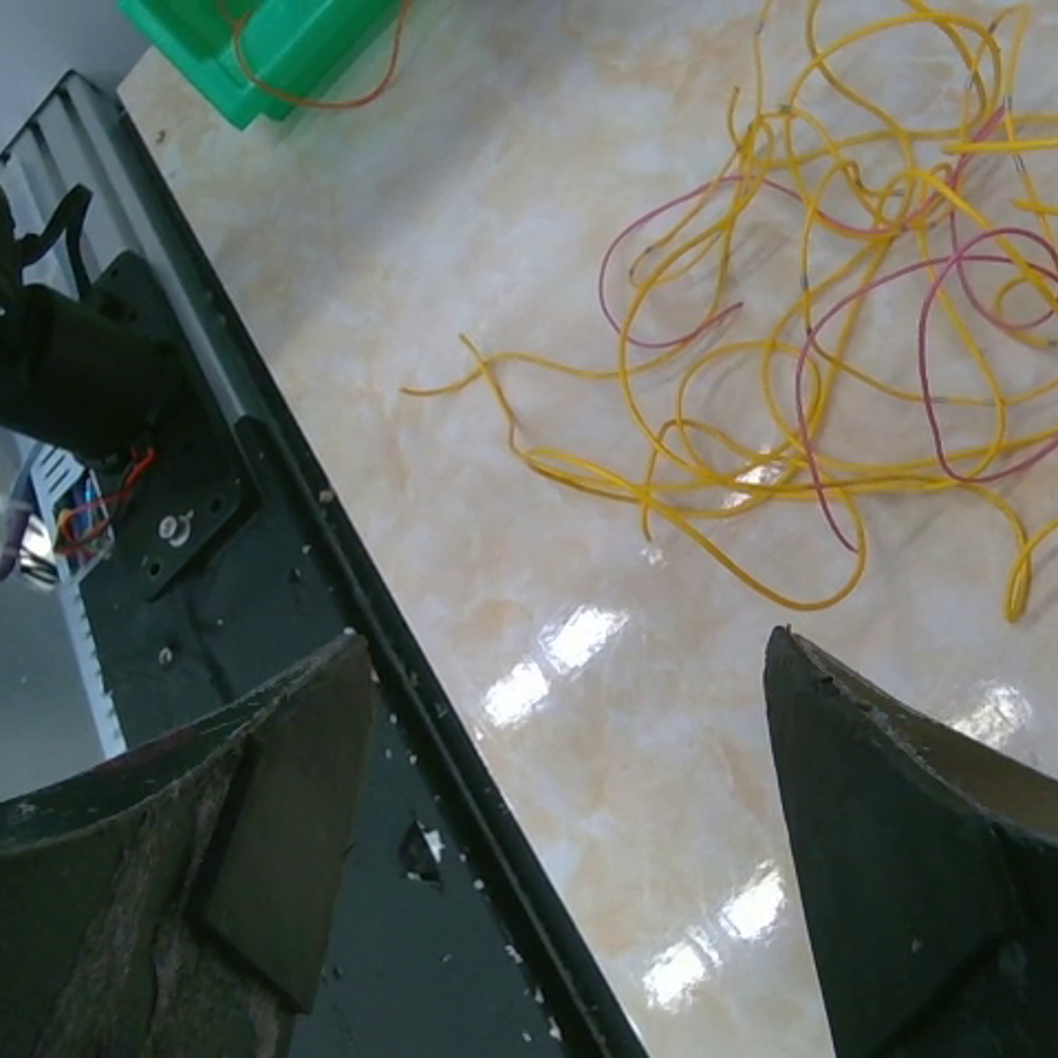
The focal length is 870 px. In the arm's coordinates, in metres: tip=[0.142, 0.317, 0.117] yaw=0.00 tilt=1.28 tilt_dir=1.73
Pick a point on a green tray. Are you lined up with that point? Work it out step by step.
Green tray: at (300, 42)
Spot straight below the gripper: (754, 733)
Gap right in the image ≈ -0.175 m
Gap up in the image ≈ 0.307 m
Image right, in the arm's axes = (cos(yaw), sin(yaw)) = (cos(0.00), sin(0.00)) = (1.000, 0.000)
Image up, in the arm's axes = (-sin(yaw), cos(yaw)) = (0.000, 1.000)
Move = gap right * image right + gap up * image up = -0.175 * (1.000, 0.000) + 0.307 * (0.000, 1.000) = (-0.175, 0.307) m
Goal = tip + move = (0.142, 0.317) + (-0.175, 0.307) = (-0.033, 0.624) m
Length of the move = sqrt((-0.175)^2 + 0.307^2) = 0.353 m
Lined up (within 0.02 m)? 0.353 >= 0.02, so no
